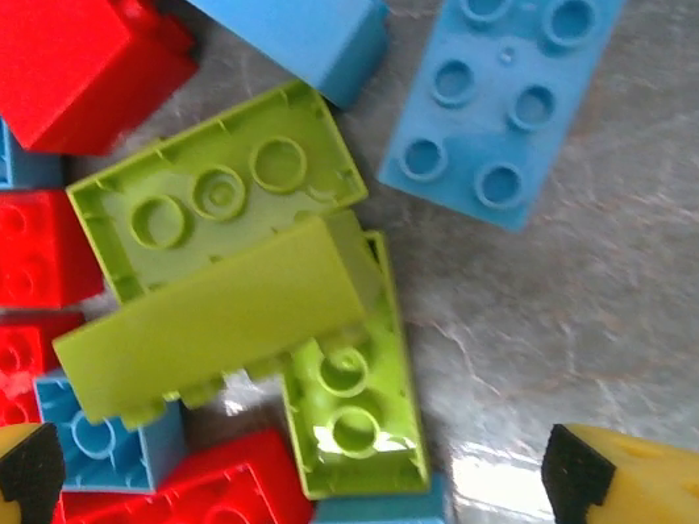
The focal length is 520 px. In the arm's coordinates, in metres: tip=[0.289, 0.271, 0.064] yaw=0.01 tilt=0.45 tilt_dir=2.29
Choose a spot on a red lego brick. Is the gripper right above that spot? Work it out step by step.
Red lego brick: at (71, 50)
Going straight down, the gripper lands at: (343, 383)
Gap right in the picture ≈ -0.057 m
Gap up in the picture ≈ 0.078 m
Picture right, in the arm's axes = (cos(yaw), sin(yaw)) = (cos(0.01), sin(0.01)) = (1.000, 0.010)
Picture up, in the arm's axes = (-sin(yaw), cos(yaw)) = (-0.010, 1.000)
Move = gap right * picture right + gap up * picture up = -0.057 * (1.000, 0.010) + 0.078 * (-0.010, 1.000) = (-0.058, 0.077) m
Goal = tip + move = (0.289, 0.271) + (-0.058, 0.077) = (0.231, 0.348) m
Length of the move = sqrt((-0.058)^2 + 0.077^2) = 0.096 m
Lined up (within 0.02 m)? 0.096 >= 0.02, so no
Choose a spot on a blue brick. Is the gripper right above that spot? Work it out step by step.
Blue brick: at (529, 13)
Going straight down, the gripper lands at: (343, 383)
Gap right in the picture ≈ 0.038 m
Gap up in the picture ≈ 0.080 m
Picture right, in the arm's axes = (cos(yaw), sin(yaw)) = (cos(0.01), sin(0.01)) = (1.000, 0.010)
Picture up, in the arm's axes = (-sin(yaw), cos(yaw)) = (-0.010, 1.000)
Move = gap right * picture right + gap up * picture up = 0.038 * (1.000, 0.010) + 0.080 * (-0.010, 1.000) = (0.037, 0.080) m
Goal = tip + move = (0.289, 0.271) + (0.037, 0.080) = (0.326, 0.351) m
Length of the move = sqrt(0.037^2 + 0.080^2) = 0.088 m
Lined up (within 0.02 m)? 0.088 >= 0.02, so no
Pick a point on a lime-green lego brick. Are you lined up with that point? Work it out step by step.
Lime-green lego brick: at (211, 191)
Going straight down, the gripper lands at: (343, 383)
Gap right in the picture ≈ -0.033 m
Gap up in the picture ≈ 0.046 m
Picture right, in the arm's axes = (cos(yaw), sin(yaw)) = (cos(0.01), sin(0.01)) = (1.000, 0.010)
Picture up, in the arm's axes = (-sin(yaw), cos(yaw)) = (-0.010, 1.000)
Move = gap right * picture right + gap up * picture up = -0.033 * (1.000, 0.010) + 0.046 * (-0.010, 1.000) = (-0.033, 0.046) m
Goal = tip + move = (0.289, 0.271) + (-0.033, 0.046) = (0.256, 0.317) m
Length of the move = sqrt((-0.033)^2 + 0.046^2) = 0.057 m
Lined up (within 0.02 m)? 0.057 >= 0.02, so no
